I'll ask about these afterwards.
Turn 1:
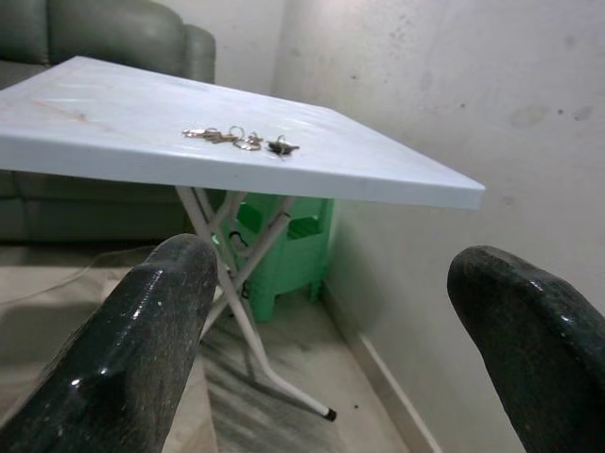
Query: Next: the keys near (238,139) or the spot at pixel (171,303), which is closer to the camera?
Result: the spot at pixel (171,303)
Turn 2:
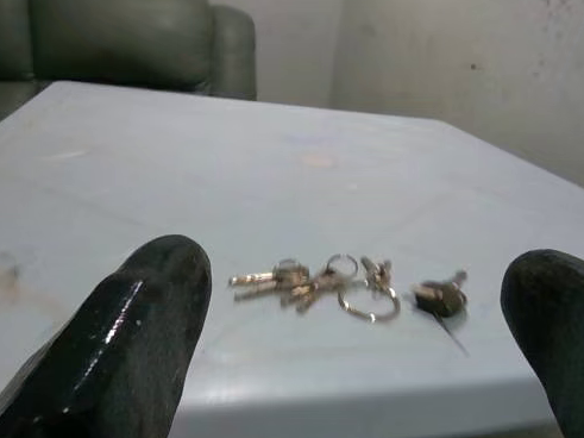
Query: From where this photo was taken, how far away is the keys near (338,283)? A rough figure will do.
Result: 34 cm
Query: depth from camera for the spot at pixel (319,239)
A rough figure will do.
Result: 41 cm
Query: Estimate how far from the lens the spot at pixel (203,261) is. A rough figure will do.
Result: 10 cm
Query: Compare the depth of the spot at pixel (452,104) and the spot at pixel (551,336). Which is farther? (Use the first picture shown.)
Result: the spot at pixel (452,104)
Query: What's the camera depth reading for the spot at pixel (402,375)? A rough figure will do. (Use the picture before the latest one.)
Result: 105 cm
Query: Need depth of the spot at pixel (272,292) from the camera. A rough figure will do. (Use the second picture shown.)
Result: 33 cm
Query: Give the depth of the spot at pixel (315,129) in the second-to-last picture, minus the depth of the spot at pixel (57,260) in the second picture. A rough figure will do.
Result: 51 cm
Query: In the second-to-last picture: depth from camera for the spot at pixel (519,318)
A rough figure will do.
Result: 7 cm
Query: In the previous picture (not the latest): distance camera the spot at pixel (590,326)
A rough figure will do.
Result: 6 cm
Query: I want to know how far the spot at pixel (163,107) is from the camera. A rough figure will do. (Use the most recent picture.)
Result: 84 cm
